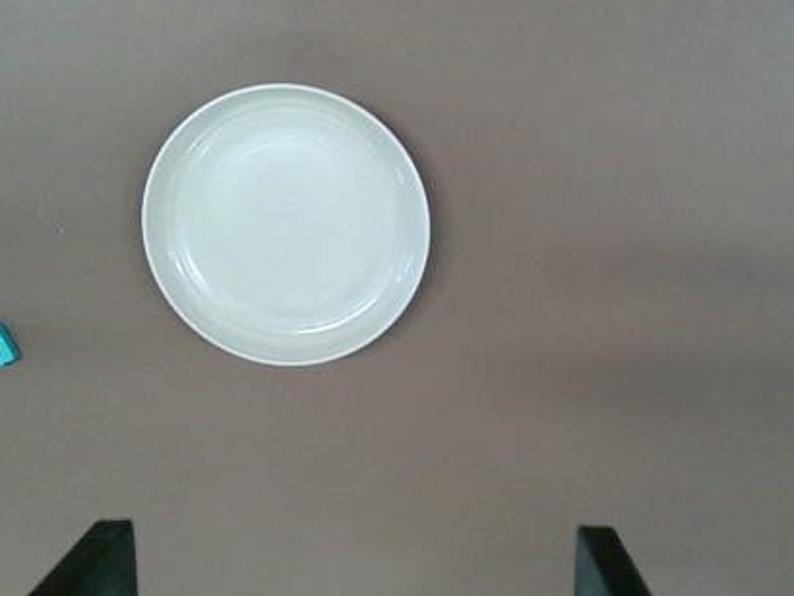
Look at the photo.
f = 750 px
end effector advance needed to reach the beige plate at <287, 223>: 0.39 m
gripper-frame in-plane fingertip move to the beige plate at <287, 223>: left: 0.07 m, up: 0.05 m
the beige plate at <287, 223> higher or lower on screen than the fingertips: higher
